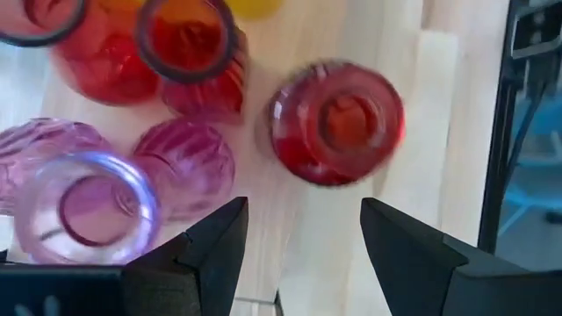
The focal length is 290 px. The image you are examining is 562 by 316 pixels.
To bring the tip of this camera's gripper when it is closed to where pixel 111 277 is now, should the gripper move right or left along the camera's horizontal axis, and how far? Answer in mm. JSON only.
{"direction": "left", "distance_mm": 31}

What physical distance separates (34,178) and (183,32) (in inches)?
4.40

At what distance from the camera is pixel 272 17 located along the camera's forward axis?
247 mm

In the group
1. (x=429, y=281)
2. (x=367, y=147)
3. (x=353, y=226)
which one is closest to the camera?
(x=429, y=281)

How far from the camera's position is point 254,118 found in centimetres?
22.8

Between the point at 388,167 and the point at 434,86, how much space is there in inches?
3.72

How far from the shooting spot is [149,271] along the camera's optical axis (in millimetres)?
41

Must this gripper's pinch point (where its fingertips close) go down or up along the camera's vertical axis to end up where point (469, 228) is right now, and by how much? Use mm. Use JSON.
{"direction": "down", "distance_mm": 54}

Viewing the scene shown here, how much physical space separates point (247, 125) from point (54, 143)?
122mm

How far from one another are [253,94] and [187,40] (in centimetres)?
13.2

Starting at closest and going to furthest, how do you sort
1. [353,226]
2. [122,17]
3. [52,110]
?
[122,17] < [52,110] < [353,226]

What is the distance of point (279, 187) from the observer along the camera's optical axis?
225 millimetres

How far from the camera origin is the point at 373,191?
28.2 centimetres

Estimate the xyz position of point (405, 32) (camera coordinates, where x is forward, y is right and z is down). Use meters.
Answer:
(0.278, 0.121, -0.125)

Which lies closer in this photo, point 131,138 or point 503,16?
point 131,138

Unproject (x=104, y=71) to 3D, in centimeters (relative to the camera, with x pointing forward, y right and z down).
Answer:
(14.6, -9.3, -4.6)

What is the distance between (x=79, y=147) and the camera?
15.5 centimetres

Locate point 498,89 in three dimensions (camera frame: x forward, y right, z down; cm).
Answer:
(29.6, 22.7, -7.4)

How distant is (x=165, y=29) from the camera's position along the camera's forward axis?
105mm

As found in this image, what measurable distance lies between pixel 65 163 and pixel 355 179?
146 mm

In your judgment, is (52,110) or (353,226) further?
(353,226)

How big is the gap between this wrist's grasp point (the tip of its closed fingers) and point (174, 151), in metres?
0.095

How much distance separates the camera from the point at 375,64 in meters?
0.275

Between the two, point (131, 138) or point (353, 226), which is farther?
point (353, 226)

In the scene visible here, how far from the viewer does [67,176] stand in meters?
0.147

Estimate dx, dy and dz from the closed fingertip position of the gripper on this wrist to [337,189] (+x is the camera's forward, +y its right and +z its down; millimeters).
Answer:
(167, 43, 9)

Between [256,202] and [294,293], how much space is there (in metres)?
0.116
